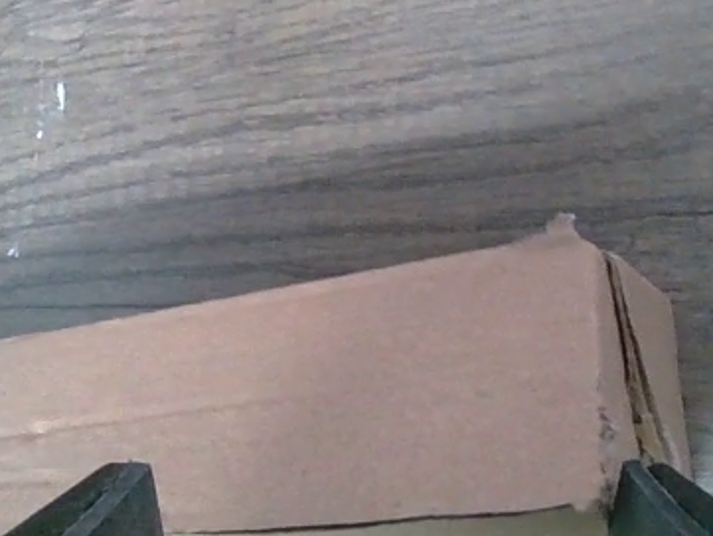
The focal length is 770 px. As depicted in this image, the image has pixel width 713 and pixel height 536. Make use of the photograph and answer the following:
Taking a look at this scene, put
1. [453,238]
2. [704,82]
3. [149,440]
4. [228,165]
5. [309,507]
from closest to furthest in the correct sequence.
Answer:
[309,507] → [149,440] → [704,82] → [453,238] → [228,165]

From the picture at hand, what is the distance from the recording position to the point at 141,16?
0.287m

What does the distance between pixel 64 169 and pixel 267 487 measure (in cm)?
21.1

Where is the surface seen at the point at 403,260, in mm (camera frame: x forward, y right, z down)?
(235, 15, -3)

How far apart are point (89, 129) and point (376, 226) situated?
0.416 ft

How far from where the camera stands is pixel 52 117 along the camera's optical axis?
0.302m

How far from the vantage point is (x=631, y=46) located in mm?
211

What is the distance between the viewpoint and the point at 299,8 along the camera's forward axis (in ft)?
0.847

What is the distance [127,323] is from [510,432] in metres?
0.098

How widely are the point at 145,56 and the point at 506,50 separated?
0.137 meters

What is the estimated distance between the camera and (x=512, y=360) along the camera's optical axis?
0.114m

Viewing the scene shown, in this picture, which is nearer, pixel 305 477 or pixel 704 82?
pixel 305 477

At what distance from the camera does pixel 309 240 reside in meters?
0.249

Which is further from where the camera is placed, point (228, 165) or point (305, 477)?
point (228, 165)

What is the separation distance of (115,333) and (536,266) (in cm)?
9.7

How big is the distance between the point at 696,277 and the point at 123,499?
0.163 metres

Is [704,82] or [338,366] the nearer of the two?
[338,366]

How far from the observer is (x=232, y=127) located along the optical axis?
10.46 inches

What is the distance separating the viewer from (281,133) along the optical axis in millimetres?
257

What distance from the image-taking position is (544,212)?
0.715 feet

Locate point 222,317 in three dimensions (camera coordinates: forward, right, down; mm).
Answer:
(158, -27, 10)

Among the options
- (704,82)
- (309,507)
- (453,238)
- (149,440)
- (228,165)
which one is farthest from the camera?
(228,165)

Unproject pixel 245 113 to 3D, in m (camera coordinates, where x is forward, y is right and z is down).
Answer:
(0.264, -0.038, -0.053)
